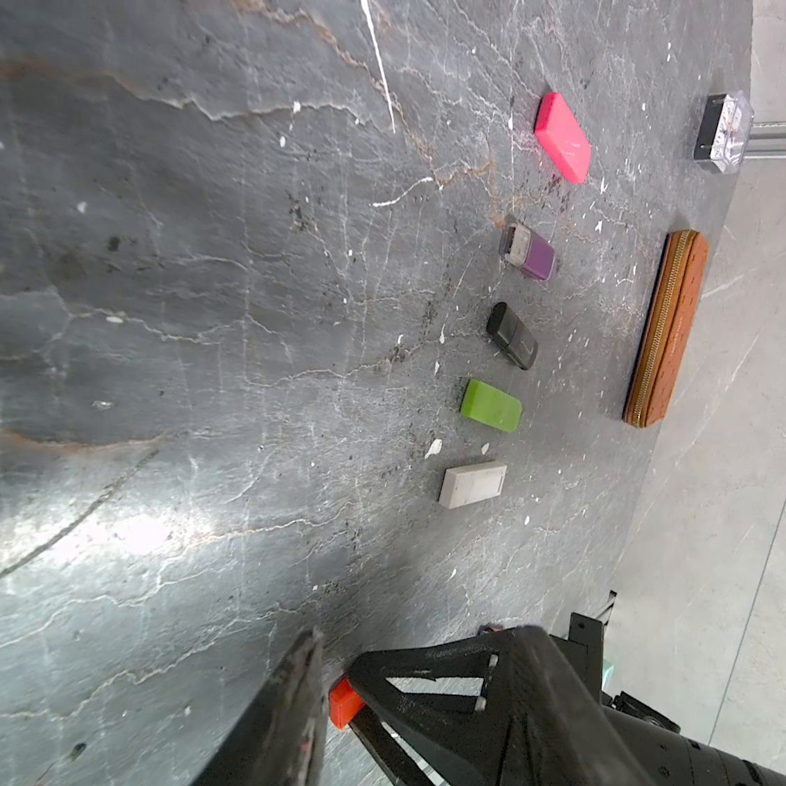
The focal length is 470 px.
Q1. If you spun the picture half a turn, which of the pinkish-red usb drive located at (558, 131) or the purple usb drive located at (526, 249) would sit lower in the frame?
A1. The pinkish-red usb drive.

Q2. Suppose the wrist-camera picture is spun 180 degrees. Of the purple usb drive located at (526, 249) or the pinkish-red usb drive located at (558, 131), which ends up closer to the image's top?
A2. The purple usb drive.

